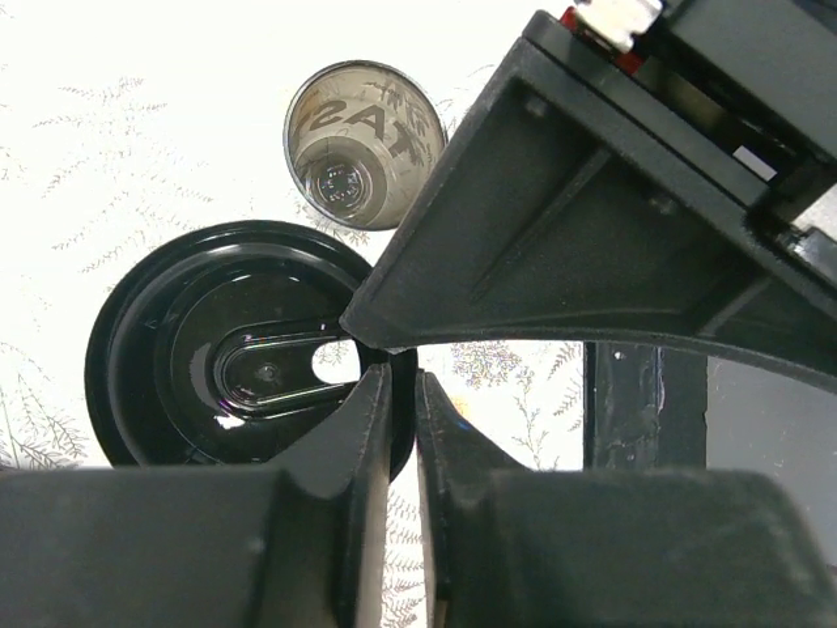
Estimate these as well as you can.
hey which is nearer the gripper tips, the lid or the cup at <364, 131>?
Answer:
the lid
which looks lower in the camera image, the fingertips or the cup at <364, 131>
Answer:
the fingertips
